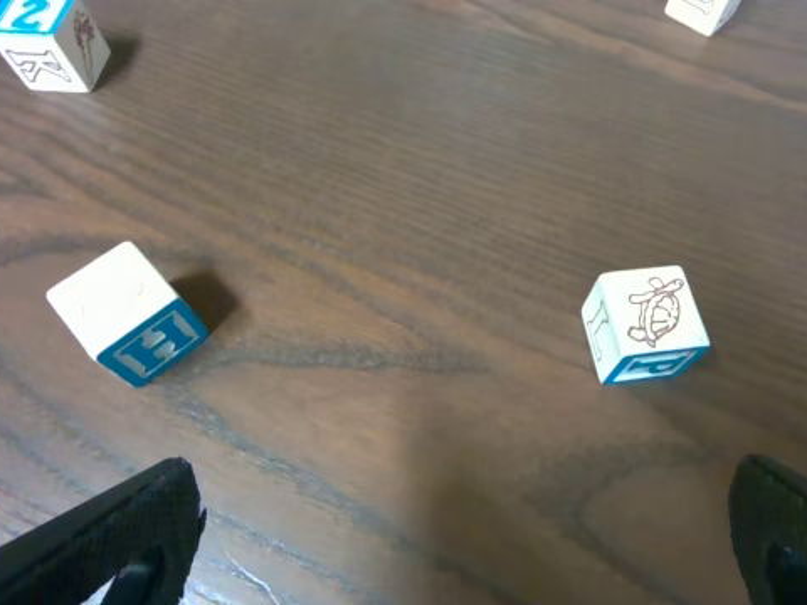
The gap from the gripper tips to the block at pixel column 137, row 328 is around 0.124 meters.
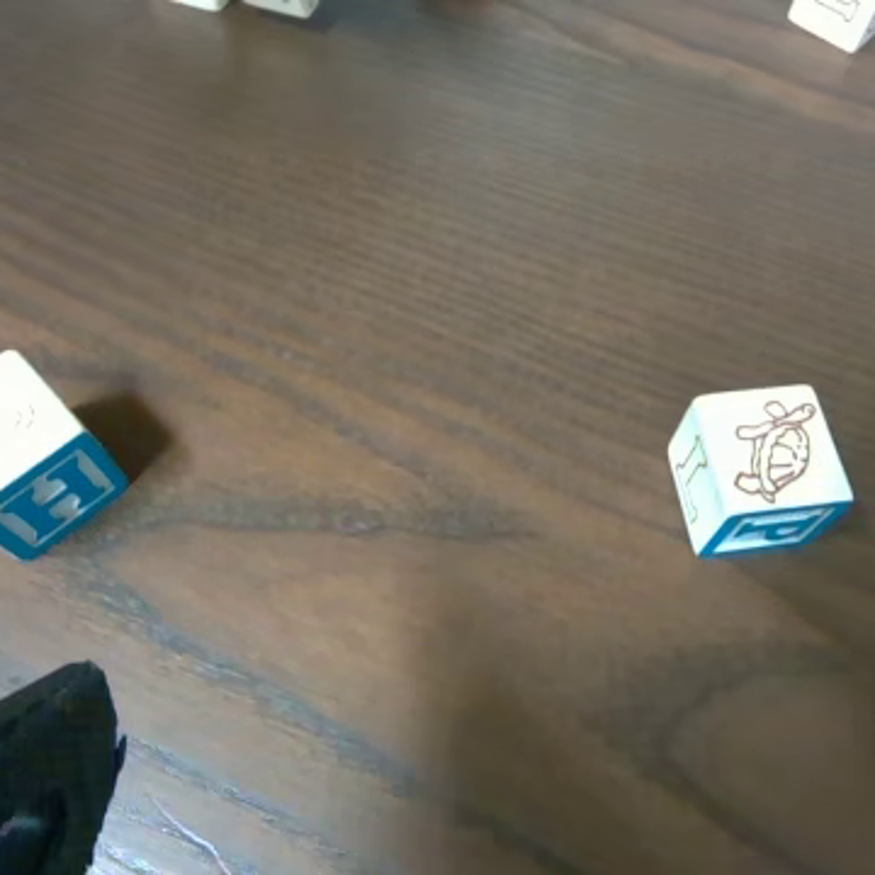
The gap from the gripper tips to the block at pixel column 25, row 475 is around 0.124 meters.
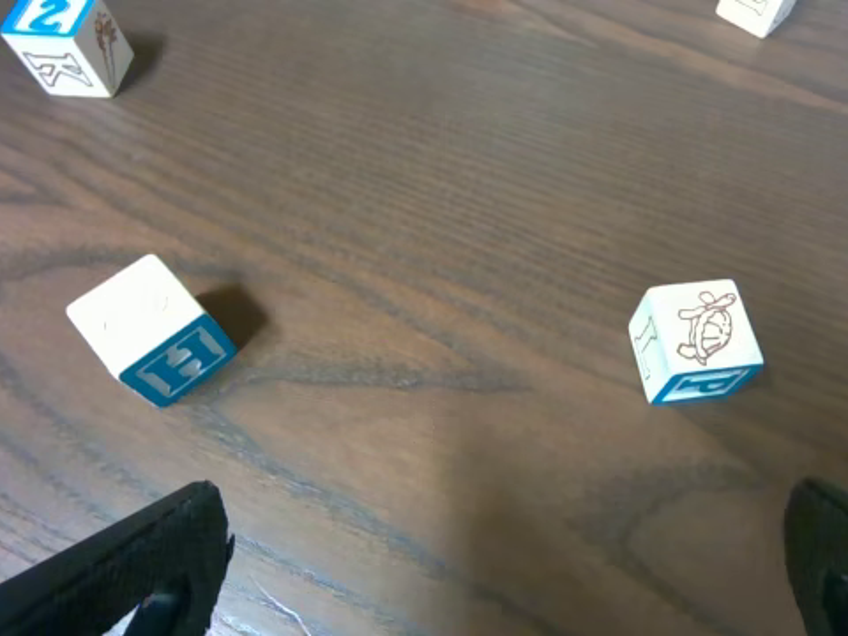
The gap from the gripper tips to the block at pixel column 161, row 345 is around 0.124 meters.
